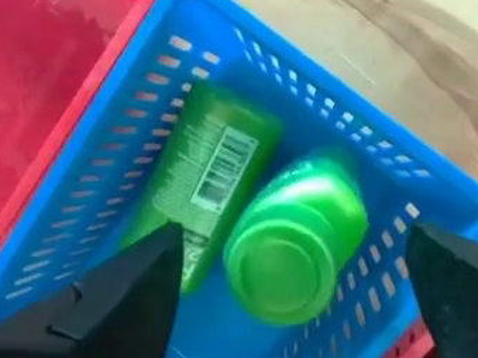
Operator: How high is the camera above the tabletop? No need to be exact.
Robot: about 0.19 metres
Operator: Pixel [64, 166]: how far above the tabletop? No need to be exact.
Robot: about 0.06 metres
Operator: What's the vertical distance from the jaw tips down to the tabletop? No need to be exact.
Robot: about 0.08 metres
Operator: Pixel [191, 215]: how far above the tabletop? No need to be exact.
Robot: about 0.03 metres
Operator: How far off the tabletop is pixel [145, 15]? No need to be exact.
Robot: about 0.06 metres
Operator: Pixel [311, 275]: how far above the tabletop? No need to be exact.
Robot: about 0.08 metres
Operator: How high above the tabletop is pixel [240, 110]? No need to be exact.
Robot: about 0.03 metres
